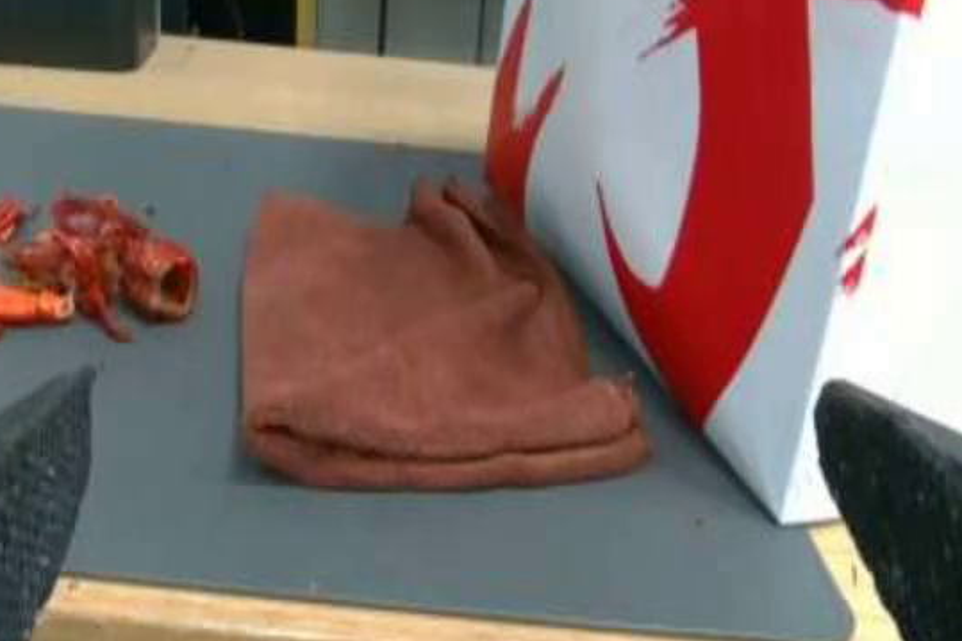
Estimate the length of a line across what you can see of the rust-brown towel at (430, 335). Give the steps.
Actual span ≈ 14.6 cm
Edges: (241, 335), (584, 335)
Span in pixels = 584 − 241 = 343 px
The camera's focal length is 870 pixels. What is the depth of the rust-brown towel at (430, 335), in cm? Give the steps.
Distance from the camera = focal length × actual span / span in pixels = 870 × 14.6 / 343 = 37.0 cm
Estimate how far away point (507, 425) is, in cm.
31.2
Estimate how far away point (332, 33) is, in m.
2.95
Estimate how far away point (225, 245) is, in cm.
46.7
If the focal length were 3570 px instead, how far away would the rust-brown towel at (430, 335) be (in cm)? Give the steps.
Distance from the camera = focal length × actual span / span in pixels = 3570 × 14.6 / 343 = 152.0 cm
